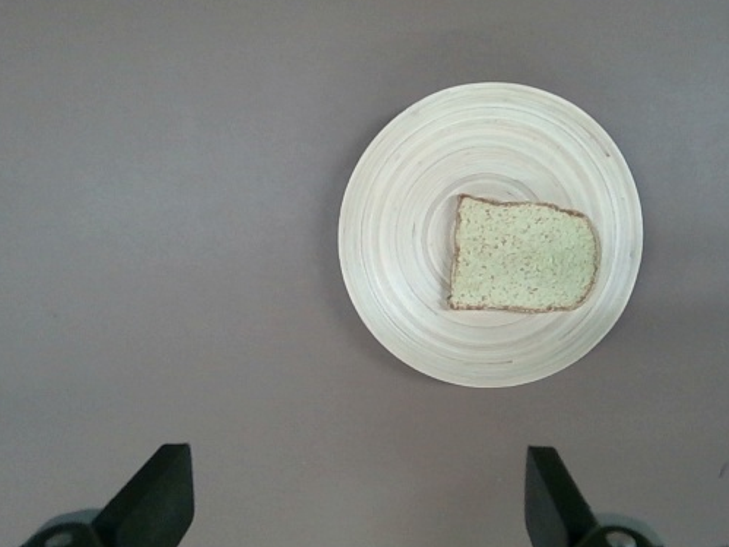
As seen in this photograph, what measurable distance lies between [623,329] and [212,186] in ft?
1.52

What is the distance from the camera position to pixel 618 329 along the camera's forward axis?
59.7 centimetres

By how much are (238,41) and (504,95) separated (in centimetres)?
27.8

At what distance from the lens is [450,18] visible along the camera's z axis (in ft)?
1.88

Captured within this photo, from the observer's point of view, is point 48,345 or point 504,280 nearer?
point 504,280

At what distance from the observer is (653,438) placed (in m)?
0.60

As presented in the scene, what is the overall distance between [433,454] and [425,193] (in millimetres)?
284

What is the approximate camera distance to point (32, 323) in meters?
0.63

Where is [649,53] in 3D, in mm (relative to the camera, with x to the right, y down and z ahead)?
(295, -228, 563)

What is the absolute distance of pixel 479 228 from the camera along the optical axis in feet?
1.86

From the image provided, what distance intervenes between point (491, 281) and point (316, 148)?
0.23 m

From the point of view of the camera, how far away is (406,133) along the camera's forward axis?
553mm

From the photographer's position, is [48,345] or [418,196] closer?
[418,196]

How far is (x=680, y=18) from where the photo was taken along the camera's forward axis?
1.827ft

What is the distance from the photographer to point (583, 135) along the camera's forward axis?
1.775 feet

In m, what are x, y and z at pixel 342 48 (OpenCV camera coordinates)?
(-0.022, -0.232, 0.584)

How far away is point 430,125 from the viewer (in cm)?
55.3

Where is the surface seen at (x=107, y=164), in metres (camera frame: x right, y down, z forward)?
(-0.271, -0.115, 0.609)

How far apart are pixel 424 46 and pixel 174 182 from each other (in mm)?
298

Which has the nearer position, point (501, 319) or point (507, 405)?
point (501, 319)

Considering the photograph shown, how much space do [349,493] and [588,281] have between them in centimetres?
34.4
